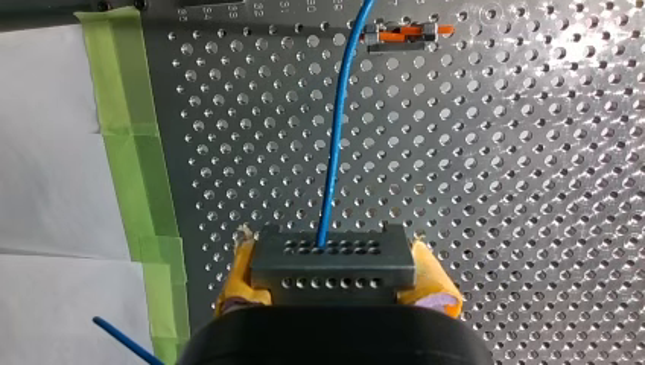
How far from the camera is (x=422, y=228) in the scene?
1.275 ft

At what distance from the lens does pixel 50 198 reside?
1.368 feet

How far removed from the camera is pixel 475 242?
38.7 cm

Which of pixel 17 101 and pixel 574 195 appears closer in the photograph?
pixel 574 195

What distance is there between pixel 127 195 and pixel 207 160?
84 mm

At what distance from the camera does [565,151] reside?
356 millimetres

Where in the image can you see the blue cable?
(335, 142)

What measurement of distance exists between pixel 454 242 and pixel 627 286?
14.9cm

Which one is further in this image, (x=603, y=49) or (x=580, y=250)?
(x=580, y=250)

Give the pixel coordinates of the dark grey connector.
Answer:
(335, 276)

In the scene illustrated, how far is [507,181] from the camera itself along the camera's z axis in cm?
36.9

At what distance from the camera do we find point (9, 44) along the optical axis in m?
0.38

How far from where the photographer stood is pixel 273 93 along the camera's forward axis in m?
0.36

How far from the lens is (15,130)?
0.40m

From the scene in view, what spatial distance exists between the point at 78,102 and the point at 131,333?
0.23 m

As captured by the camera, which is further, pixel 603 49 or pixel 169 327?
pixel 169 327

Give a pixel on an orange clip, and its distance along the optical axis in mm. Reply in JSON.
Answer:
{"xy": [403, 32], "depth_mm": 195}

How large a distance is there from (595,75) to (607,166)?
72 mm

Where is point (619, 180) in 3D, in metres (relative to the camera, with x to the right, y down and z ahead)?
(0.231, -0.012, 0.359)

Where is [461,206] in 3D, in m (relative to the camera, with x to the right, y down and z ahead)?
(0.113, 0.009, 0.379)
